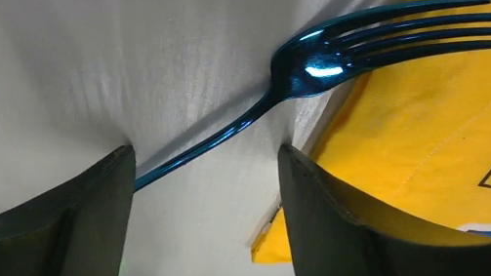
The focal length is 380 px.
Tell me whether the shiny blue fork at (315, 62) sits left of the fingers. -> no
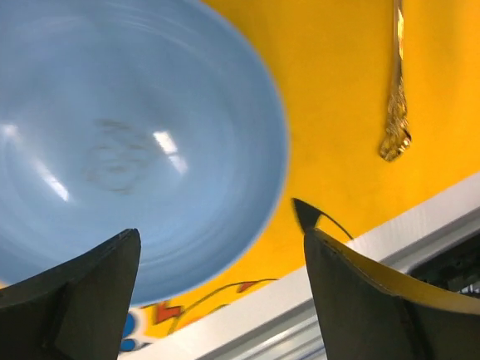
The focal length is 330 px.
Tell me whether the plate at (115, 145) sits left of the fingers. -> yes
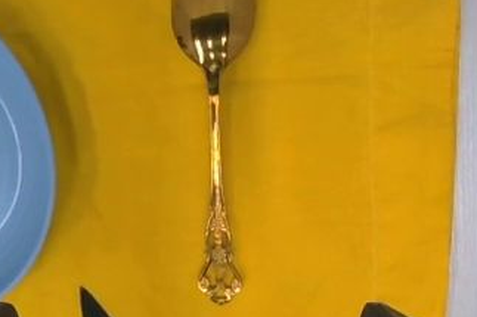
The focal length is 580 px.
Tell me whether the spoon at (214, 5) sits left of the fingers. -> no
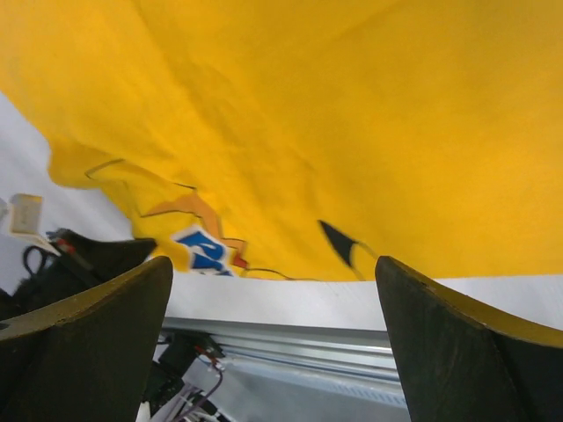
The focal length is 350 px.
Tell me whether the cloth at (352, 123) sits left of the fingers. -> no
